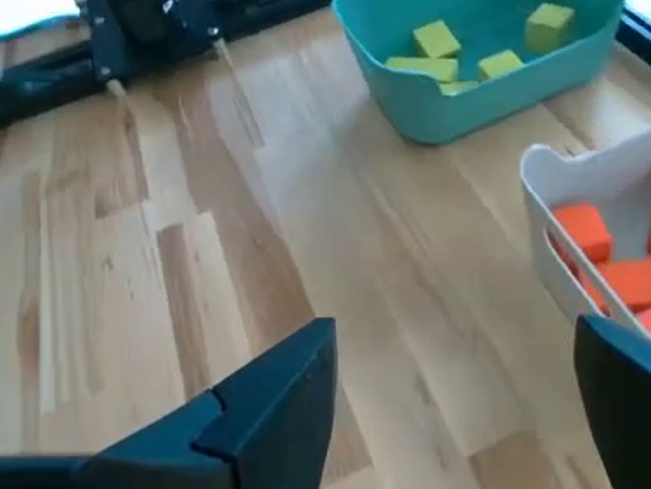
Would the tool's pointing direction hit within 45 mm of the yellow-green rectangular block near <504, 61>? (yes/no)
No.
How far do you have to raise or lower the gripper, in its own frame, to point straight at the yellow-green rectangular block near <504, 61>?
Up: 35 mm.
